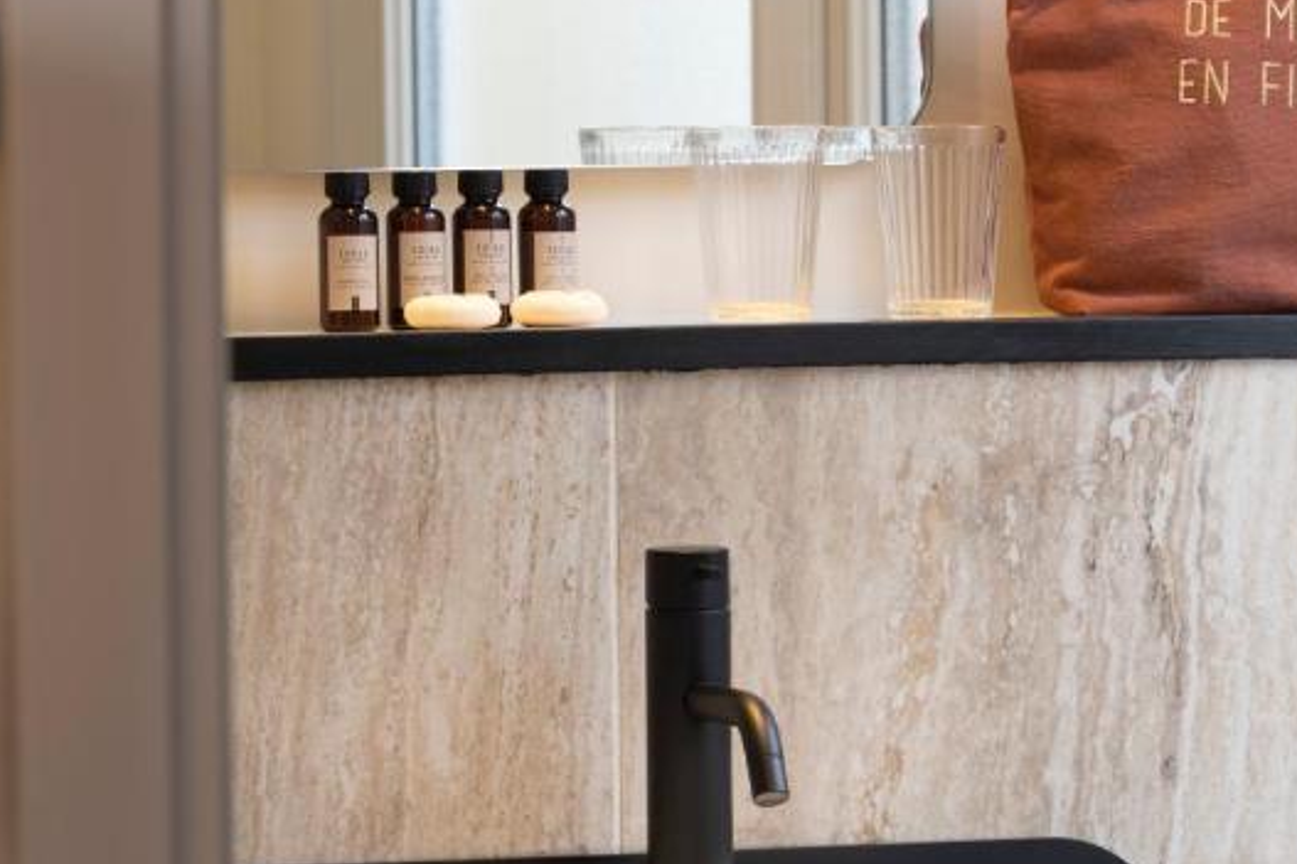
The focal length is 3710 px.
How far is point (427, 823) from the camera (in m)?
1.84
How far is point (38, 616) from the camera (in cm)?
112.5
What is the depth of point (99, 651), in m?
1.13
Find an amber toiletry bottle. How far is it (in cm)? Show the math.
Location: (348, 257)
Endpoints: (343, 176), (353, 328)
Span in the image = sqrt((353 - 343)^2 + (328 - 176)^2) = 152 px
Physical span: about 7.7 cm
Distance from the camera = focal length * physical span / span in the image = 3710 * 7.7 / 152 = 187.9 cm
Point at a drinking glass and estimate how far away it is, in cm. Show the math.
Location: (938, 217)
Endpoints: (938, 126), (941, 318)
Span in the image = sqrt((941 - 938)^2 + (318 - 126)^2) = 192 px
Physical span: about 9.8 cm
Distance from the camera = focal length * physical span / span in the image = 3710 * 9.8 / 192 = 189.4 cm
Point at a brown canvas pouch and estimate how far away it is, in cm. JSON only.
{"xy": [1241, 72], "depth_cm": 189.9}
